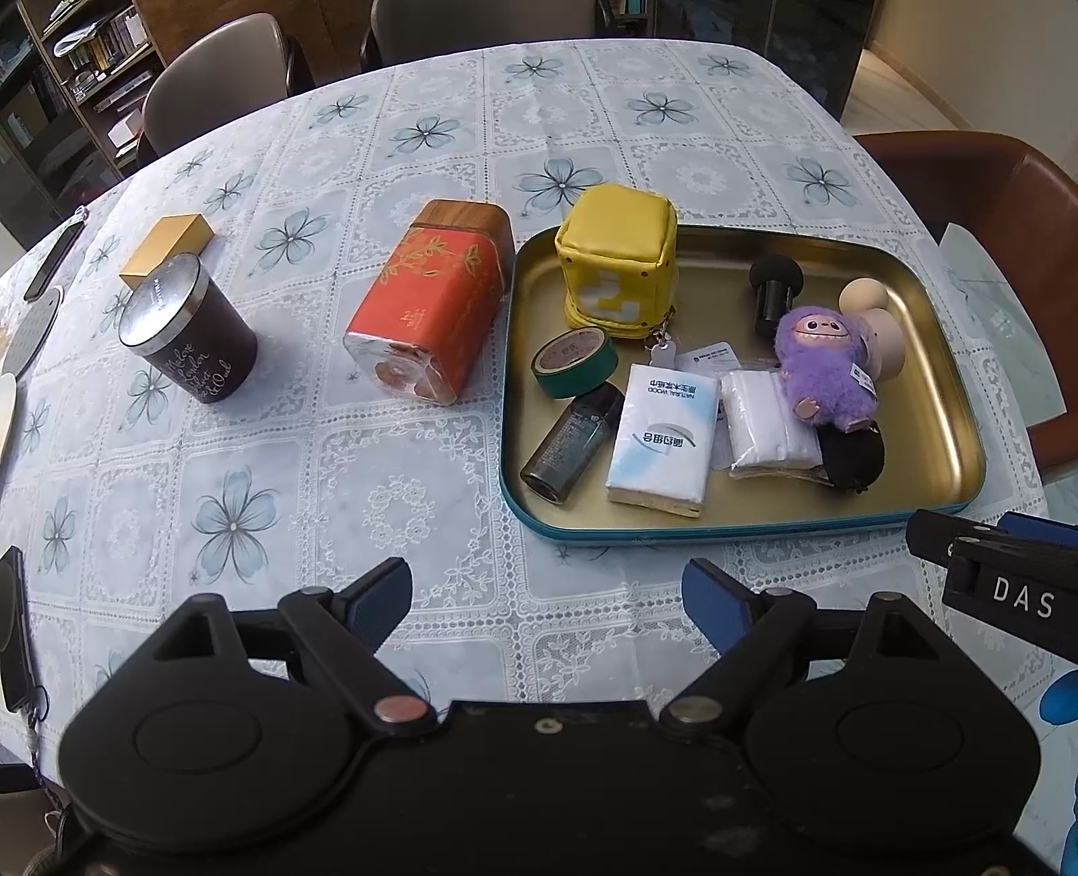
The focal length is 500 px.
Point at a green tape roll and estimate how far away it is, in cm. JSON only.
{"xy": [578, 360], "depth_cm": 27.7}
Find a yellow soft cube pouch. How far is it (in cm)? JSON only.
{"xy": [615, 241], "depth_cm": 25.8}
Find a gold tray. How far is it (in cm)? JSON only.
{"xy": [934, 466], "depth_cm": 26.5}
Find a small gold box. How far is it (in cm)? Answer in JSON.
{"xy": [185, 232], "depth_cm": 37.5}
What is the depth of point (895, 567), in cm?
24.6
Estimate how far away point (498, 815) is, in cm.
4.3
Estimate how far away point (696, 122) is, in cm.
42.7
